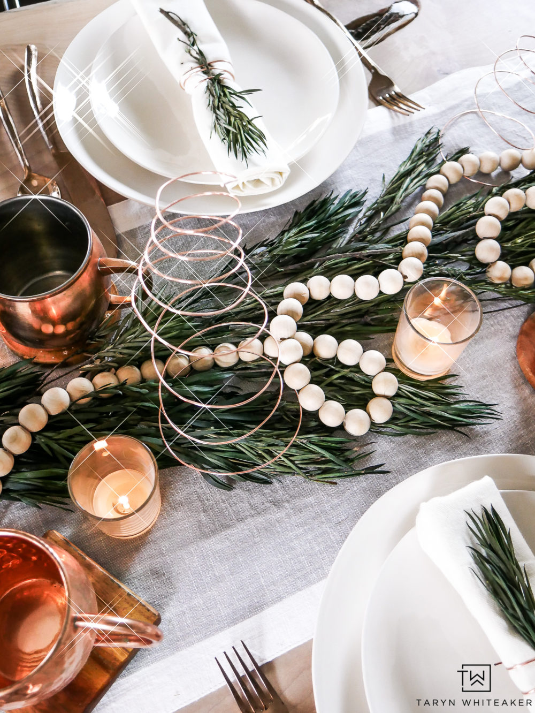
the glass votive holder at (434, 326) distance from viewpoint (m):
0.592
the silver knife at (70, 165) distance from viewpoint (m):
0.650
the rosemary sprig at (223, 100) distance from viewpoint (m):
0.618
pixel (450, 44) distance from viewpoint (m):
0.760
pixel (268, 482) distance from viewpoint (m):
0.563
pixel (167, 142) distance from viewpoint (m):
0.639
